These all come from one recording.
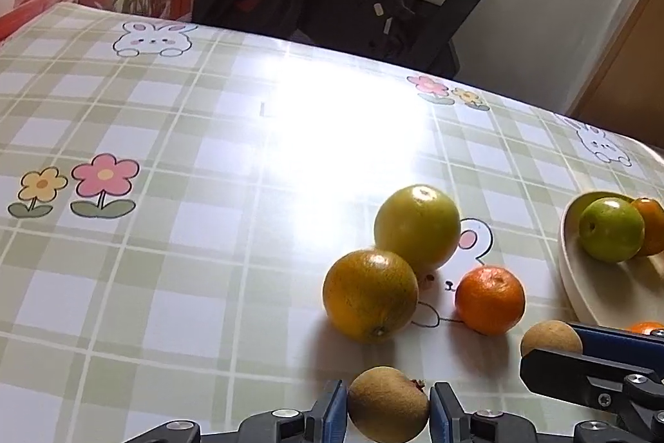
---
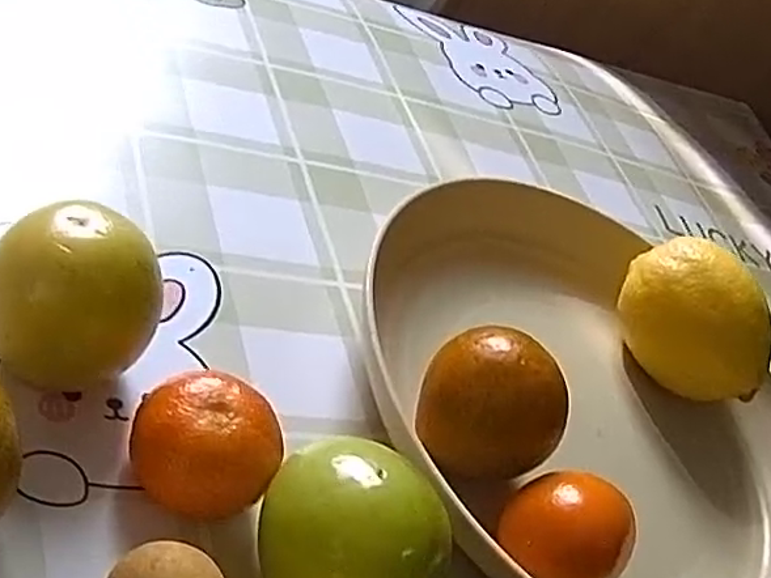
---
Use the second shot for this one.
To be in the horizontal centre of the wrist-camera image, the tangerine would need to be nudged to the right.
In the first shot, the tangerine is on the right.
